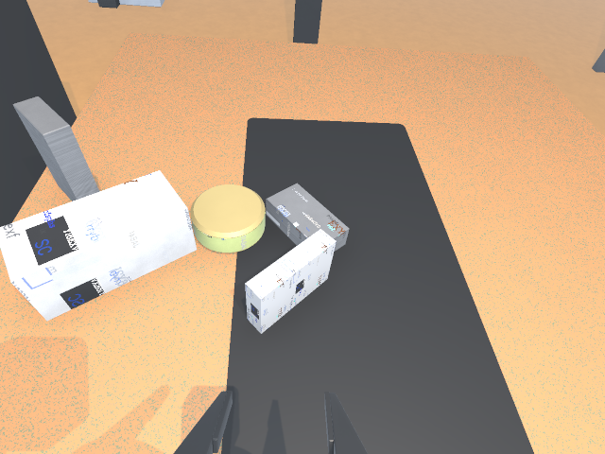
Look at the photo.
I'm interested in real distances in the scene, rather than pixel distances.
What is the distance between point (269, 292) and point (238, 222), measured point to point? 11.9 cm
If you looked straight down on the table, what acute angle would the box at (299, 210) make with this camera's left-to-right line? 50°
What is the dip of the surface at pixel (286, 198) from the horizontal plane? 0°
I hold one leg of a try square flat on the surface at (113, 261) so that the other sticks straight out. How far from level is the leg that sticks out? 0°
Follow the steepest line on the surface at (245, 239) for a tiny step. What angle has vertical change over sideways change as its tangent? 89°
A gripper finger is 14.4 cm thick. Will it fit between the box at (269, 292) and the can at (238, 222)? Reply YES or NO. NO
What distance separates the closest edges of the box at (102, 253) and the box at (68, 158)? 4.9 cm
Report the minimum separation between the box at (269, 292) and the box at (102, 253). 10.7 cm
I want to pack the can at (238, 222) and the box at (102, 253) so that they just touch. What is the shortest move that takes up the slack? 0.6 cm
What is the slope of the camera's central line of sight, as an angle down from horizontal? 49°
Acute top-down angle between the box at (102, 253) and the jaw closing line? 38°
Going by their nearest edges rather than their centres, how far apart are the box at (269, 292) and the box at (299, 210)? 0.5 cm
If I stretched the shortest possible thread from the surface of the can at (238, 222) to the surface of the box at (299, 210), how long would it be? 0.6 cm
